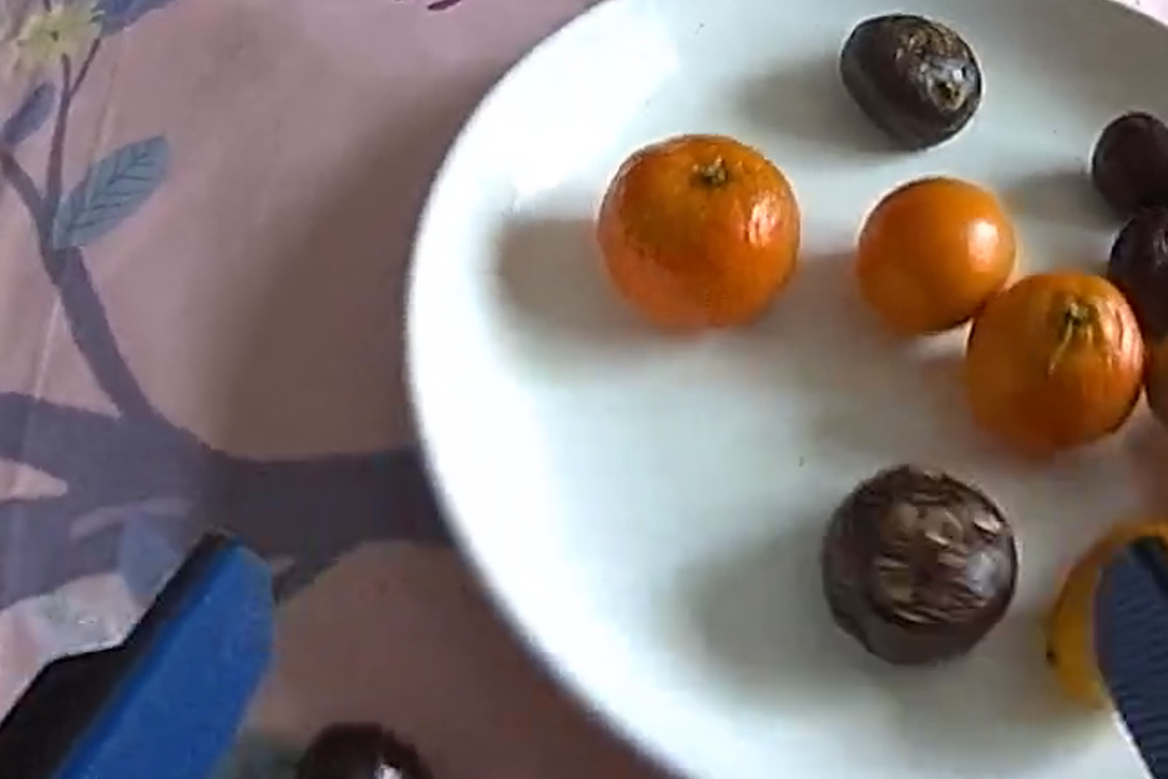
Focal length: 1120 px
Determine the physical width of the orange fruit @ [692, 220]. I need it in millimeters. A rough figure will do. Leave out the unit.
=> 45
Work out which of the dark wrinkled round fruit @ [924, 555] and the orange fruit @ [692, 220] is closer to the camera.
=> dark wrinkled round fruit
I'm wondering how far the orange fruit @ [692, 220] is from the dark wrinkled round fruit @ [924, 555]. I need it in millimeters. A rough figure will do. Leave out the unit.
=> 87
